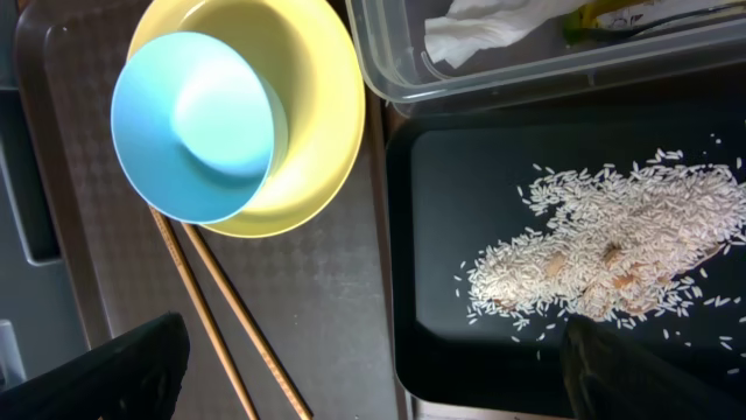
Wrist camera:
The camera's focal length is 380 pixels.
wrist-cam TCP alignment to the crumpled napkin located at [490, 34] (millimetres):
right: 67; up: 72
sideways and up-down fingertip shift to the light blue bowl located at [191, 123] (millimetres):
left: 138; up: 11
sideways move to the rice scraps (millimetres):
right: 142
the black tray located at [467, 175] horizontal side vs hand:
right
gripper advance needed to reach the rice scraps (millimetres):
135
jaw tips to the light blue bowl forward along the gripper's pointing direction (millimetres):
217
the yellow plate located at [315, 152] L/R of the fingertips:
left
